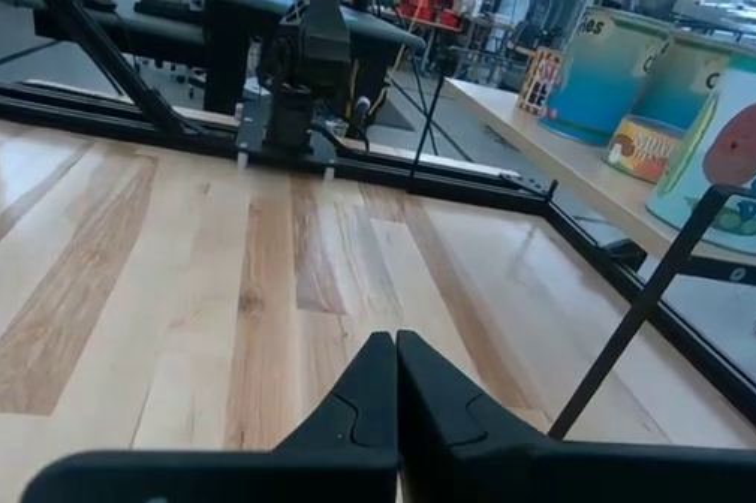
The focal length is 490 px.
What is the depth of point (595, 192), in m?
0.297
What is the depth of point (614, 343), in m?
0.263
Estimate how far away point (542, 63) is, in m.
0.476
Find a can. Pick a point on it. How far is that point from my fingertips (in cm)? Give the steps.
Where the fingertips would meet: at (390, 355), depth: about 10.9 cm
Can: at (619, 42), depth: about 38.4 cm
Ahead = object depth - fingertip depth = 38.4 - 10.9 = 27.5 cm
Right of the fingertips: about 20.9 cm
Down from the fingertips: about -20.1 cm
Straight-line distance = sqrt(ahead^2 + right^2 + down^2) = sqrt(27.5^2 + 20.9^2 + (-20.1)^2) = 40.0 cm
